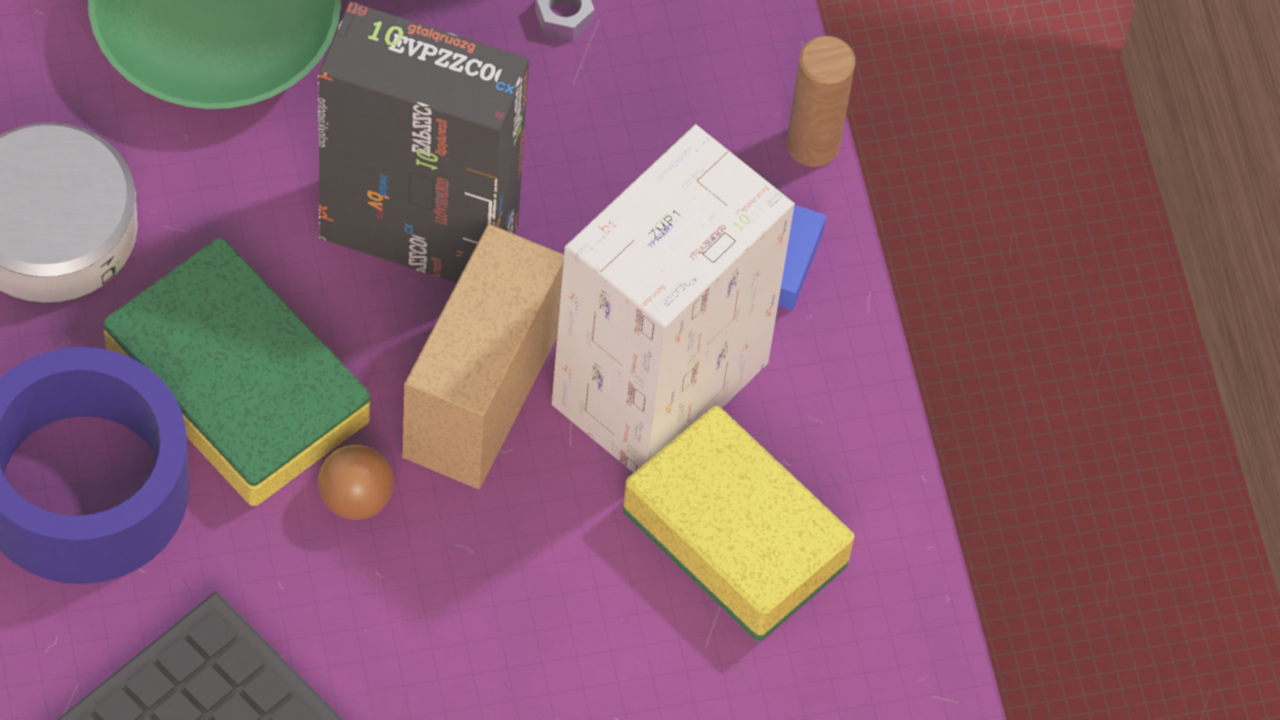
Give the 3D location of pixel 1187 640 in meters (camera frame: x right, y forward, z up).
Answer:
(0.336, 3.048, -0.172)

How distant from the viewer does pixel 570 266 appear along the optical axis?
2259 millimetres

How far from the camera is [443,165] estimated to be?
231.9cm

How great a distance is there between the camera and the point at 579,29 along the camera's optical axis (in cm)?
247.9

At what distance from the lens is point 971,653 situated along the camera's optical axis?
2.338m

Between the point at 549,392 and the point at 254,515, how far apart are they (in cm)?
15.5

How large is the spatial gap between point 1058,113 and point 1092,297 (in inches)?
5.35

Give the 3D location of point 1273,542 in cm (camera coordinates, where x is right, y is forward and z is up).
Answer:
(39.0, 305.8, -11.2)

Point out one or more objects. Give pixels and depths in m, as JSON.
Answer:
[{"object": "sponge", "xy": [240, 370], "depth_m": 2.356}, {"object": "ball", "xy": [355, 482], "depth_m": 2.325}]

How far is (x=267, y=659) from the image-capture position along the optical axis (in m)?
2.302

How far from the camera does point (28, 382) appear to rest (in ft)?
7.624

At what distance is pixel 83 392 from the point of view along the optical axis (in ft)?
7.705

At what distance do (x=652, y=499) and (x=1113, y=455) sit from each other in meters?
0.828

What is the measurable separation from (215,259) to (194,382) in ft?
0.220

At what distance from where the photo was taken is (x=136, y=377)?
7.638 feet
